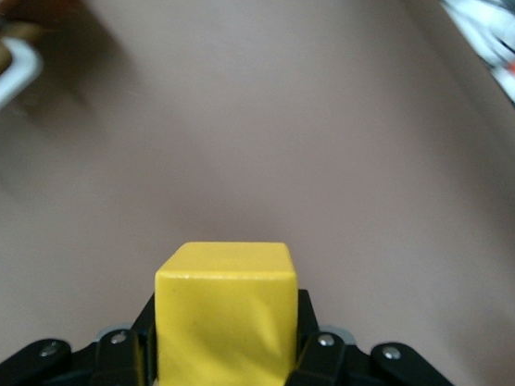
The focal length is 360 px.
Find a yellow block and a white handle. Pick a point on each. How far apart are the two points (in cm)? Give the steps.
Yellow block: at (225, 296), depth ≈ 13.0 cm
White handle: at (26, 66), depth ≈ 35.6 cm
Offset in the image plane ≈ 27.0 cm
Depth offset = 35.6 - 13.0 = 22.6 cm
Distance = √(offset in the image plane² + depth offset²) = √(27.0² + 22.6²) = 35.2 cm
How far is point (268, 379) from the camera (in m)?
0.13
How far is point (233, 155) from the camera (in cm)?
50.9
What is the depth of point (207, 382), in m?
0.13
